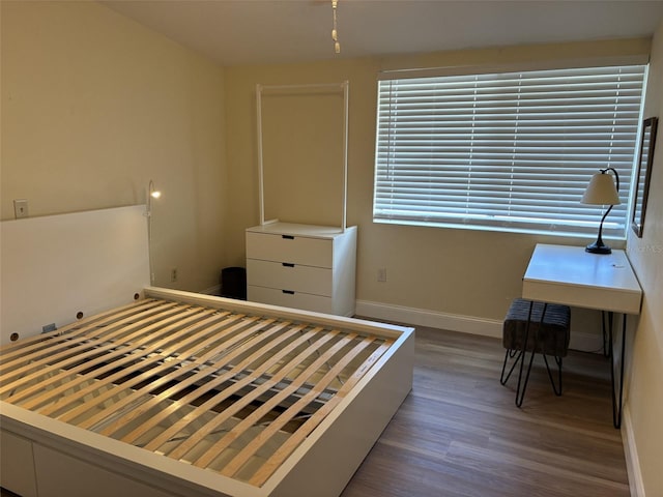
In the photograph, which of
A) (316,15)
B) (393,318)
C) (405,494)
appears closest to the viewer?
(405,494)

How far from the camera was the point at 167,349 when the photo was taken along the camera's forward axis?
7.80 ft

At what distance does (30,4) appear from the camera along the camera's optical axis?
2424mm

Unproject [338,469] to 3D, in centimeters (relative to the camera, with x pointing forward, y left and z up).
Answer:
(176, -3, -83)

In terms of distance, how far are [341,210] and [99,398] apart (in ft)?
7.64

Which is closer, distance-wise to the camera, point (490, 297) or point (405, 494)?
point (405, 494)

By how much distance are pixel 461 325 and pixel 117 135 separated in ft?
9.01

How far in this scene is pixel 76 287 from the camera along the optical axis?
8.68 ft

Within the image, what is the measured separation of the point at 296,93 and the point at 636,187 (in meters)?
2.46

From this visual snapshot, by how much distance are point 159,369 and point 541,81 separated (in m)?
2.88

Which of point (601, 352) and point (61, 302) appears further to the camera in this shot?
point (601, 352)

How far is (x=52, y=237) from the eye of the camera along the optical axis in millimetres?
2502

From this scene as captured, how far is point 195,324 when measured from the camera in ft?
8.74

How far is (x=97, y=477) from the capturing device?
60.7 inches

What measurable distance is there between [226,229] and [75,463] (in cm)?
280

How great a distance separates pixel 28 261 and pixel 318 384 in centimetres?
162

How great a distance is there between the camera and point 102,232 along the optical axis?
2.79 metres

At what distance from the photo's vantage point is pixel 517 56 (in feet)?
10.0

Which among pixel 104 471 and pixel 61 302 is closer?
pixel 104 471

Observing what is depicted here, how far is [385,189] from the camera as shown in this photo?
12.0 ft

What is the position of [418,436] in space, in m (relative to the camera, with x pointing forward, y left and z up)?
(2.19, -0.41, -0.88)

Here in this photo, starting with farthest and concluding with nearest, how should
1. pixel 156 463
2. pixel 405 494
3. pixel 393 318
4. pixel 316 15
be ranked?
pixel 393 318
pixel 316 15
pixel 405 494
pixel 156 463

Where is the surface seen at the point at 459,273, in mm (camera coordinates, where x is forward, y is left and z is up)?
(3445, -945, -187)
